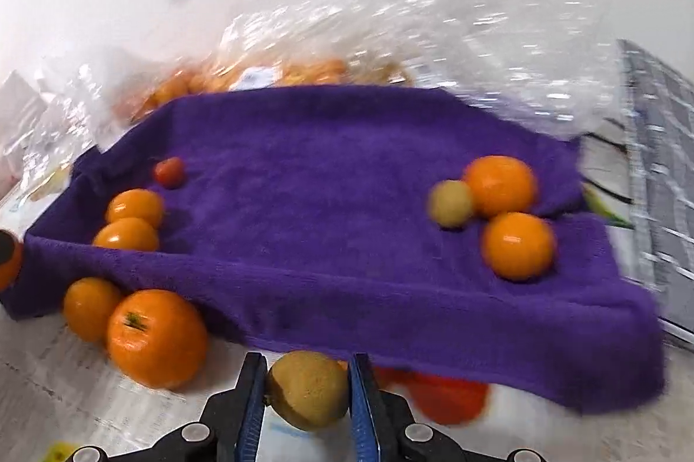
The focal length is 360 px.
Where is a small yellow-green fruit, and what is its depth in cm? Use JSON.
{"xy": [309, 389], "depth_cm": 10.2}
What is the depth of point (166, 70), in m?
0.371
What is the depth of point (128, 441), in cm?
12.9
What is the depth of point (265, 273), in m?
0.132
